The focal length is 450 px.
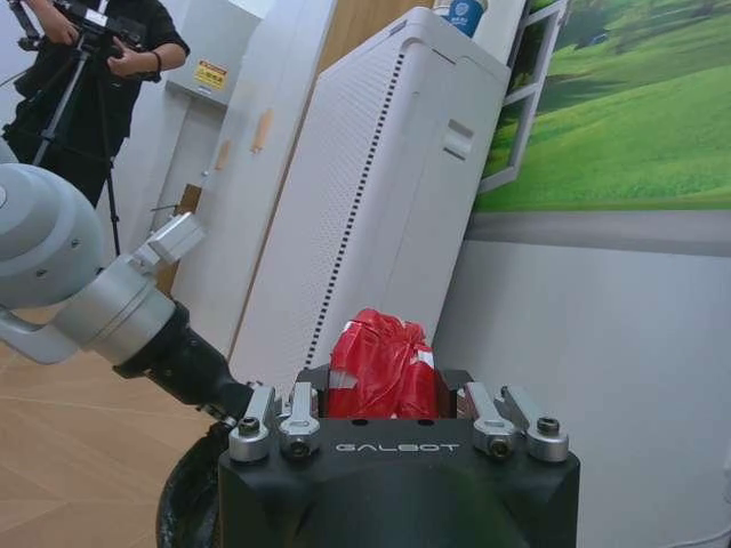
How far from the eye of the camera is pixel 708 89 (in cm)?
84.7

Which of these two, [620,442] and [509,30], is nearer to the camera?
[620,442]

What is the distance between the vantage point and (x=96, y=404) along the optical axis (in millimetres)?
1082

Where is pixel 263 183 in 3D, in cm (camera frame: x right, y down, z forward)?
(-32.4, -32.1, 151.3)

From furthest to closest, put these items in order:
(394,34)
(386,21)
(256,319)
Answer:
1. (386,21)
2. (256,319)
3. (394,34)

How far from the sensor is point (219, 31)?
2.51 meters

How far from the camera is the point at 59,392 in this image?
1.08m

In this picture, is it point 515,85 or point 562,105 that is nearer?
point 562,105

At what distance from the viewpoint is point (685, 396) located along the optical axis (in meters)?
0.75

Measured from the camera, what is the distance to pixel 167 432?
1.05m

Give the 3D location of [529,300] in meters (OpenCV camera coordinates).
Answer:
(0.413, 0.056, 1.080)

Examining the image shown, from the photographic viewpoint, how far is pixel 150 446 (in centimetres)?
95.8

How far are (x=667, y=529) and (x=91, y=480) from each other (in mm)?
978

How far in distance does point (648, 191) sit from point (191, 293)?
5.868 feet

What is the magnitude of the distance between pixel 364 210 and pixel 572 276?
492 millimetres

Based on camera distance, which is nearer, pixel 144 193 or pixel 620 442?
pixel 620 442

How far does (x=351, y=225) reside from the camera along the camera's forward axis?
0.92m

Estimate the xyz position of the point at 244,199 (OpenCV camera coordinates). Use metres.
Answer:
(-0.428, -0.296, 1.679)

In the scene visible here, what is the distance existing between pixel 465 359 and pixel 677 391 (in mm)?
522

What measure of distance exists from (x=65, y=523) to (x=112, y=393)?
1.832 ft

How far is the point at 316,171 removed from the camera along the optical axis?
45.74 inches

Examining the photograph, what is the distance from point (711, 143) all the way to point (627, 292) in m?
0.31

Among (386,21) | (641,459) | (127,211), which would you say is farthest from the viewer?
(127,211)
